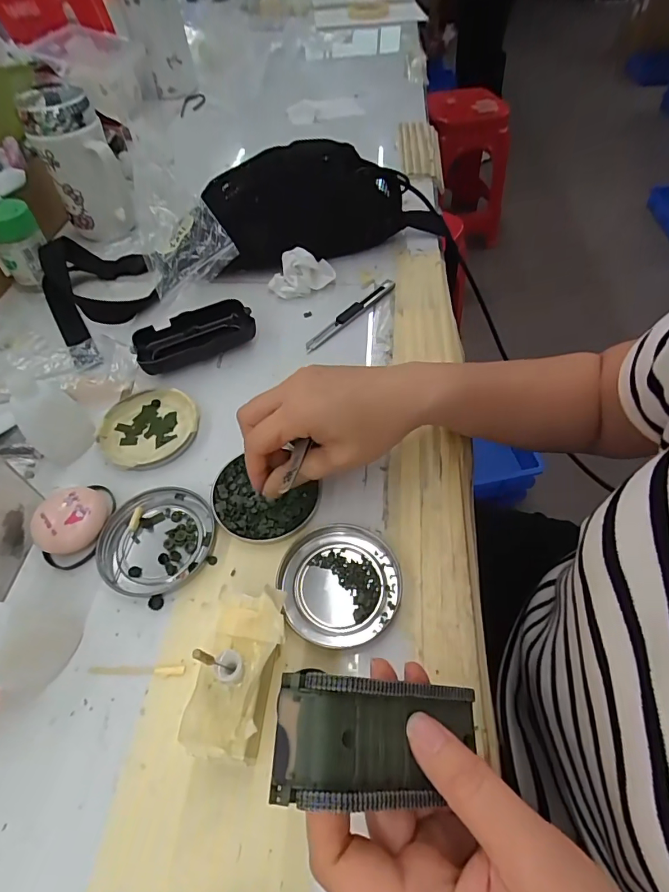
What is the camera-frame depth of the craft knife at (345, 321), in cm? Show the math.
Opposite edges: (305, 348), (394, 282)
Actual size parallel to the image plane ≈ 11.2 cm
Size in pixels = √((394 − 305)² + (348 − 282)²) = 111 px
Focal length ≈ 440 px
Distance = focal length × actual size ÷ size in pixels = 440 × 11.2 ÷ 111 = 44.4 cm
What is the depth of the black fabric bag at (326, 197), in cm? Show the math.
Opposite edges: (218, 223), (422, 194)
Actual size parallel to the image plane ≈ 23.3 cm
Size in pixels = √((422 − 218)² + (223 − 194)²) = 206 px
Distance = focal length × actual size ÷ size in pixels = 440 × 23.3 ÷ 206 = 49.8 cm
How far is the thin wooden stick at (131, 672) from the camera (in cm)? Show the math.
Opposite edges: (91, 673), (185, 670)
Actual size parallel to the image plane ≈ 5.7 cm
Size in pixels = √((185 − 91)² + (673 − 670)²) = 94 px
Distance = focal length × actual size ÷ size in pixels = 440 × 5.7 ÷ 94 = 26.7 cm
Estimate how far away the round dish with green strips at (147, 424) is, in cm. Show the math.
Opposite edges: (99, 429), (198, 429)
Actual size parallel to the image plane ≈ 8.3 cm
Size in pixels = 198 − 99 = 99 px
Distance = focal length × actual size ÷ size in pixels = 440 × 8.3 ÷ 99 = 36.9 cm
